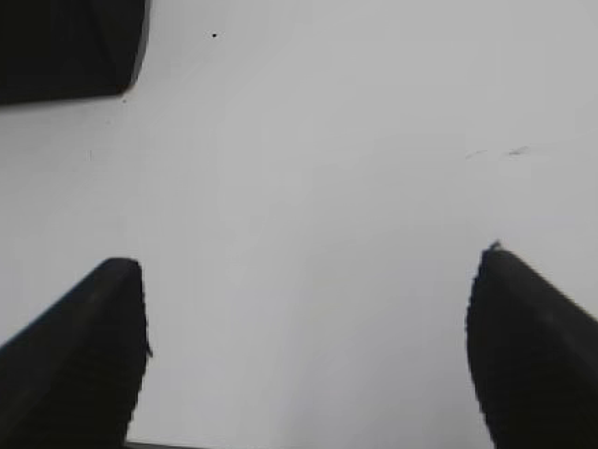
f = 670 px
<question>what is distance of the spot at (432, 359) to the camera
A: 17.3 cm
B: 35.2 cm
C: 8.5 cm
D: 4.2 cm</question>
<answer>B: 35.2 cm</answer>
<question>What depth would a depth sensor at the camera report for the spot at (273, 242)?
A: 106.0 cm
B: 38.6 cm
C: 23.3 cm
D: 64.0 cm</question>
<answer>B: 38.6 cm</answer>
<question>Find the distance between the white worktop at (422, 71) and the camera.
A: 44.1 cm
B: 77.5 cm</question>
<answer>A: 44.1 cm</answer>
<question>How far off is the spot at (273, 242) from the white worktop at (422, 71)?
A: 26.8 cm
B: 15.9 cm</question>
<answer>B: 15.9 cm</answer>
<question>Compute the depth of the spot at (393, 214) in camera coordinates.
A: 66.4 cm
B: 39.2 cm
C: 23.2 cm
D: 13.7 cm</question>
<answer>B: 39.2 cm</answer>
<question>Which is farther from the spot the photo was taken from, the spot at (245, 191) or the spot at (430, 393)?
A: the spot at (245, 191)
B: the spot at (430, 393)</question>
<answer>A: the spot at (245, 191)</answer>
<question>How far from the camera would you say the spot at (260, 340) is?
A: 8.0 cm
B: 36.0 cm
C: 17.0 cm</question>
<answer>B: 36.0 cm</answer>
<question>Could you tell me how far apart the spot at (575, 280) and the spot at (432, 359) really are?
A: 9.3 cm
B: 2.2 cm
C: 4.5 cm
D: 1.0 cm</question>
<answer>A: 9.3 cm</answer>
